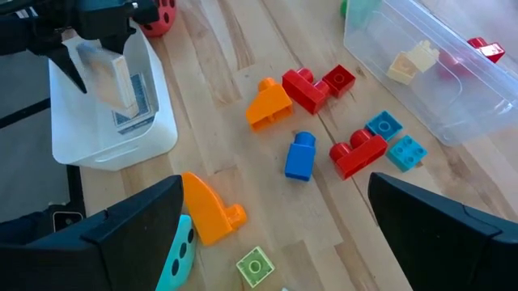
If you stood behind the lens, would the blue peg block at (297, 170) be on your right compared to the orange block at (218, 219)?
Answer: yes
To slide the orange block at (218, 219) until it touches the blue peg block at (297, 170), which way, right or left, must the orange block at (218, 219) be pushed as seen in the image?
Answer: right
